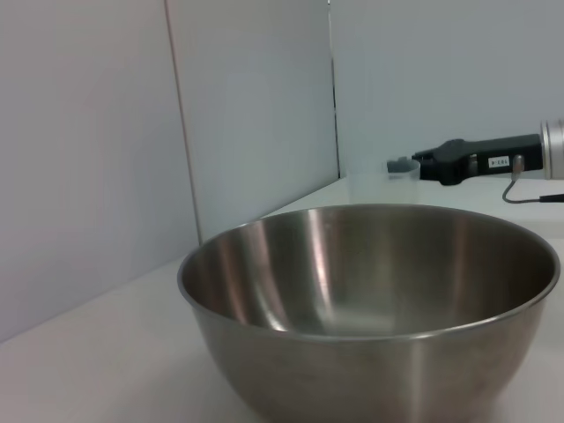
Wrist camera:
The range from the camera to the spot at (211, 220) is 0.665 m.
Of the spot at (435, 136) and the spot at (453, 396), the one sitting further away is the spot at (435, 136).
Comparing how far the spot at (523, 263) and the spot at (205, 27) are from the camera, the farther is the spot at (205, 27).
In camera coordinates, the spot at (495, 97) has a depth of 0.806 m.
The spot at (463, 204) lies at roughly 0.714 m from the camera.
